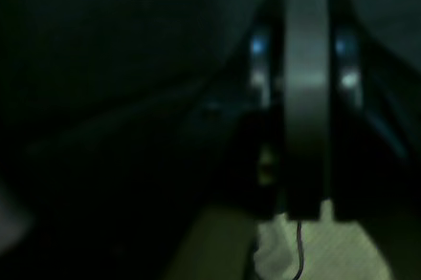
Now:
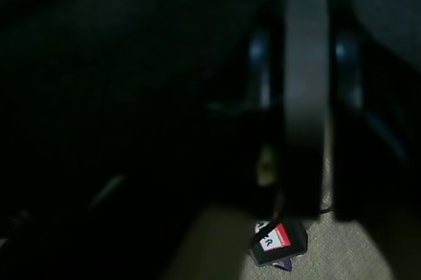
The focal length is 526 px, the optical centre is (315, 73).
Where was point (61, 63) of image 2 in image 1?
[59, 169]
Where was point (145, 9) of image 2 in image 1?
[131, 130]
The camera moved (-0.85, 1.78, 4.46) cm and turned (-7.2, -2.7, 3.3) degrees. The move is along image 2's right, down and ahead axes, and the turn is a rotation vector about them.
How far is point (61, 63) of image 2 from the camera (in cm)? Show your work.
Same point in image 1: (59, 169)
Lens distortion: small
Corrected for the turn = (59, 169) rotated by (7.2, 2.7, -3.3) degrees = (97, 114)
Parallax in y = 114 - 63 = 51 px
Pixels from centre = 114 - 73 = 41 px
Depth = (focal length · move down - pixels from centre · move ahead) / parallax = (526 · 1.78 - 41 · 4.46) / 51 = (936.28 - 182.86) / 51 = 753.42 / 51 = 14.8 cm
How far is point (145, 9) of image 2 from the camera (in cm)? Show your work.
Same point in image 1: (131, 130)
Lens distortion: small
Corrected for the turn = (131, 130) rotated by (7.2, 2.7, -3.3) degrees = (161, 73)
Parallax in y = 73 - 9 = 64 px
Pixels from centre = 73 - 73 = 0 px
Depth = (focal length · move down - pixels from centre · move ahead) / parallax = (526 · 1.78 - 0 · 4.46) / 64 = (936.28 - 0) / 64 = 936.28 / 64 = 14.6 cm
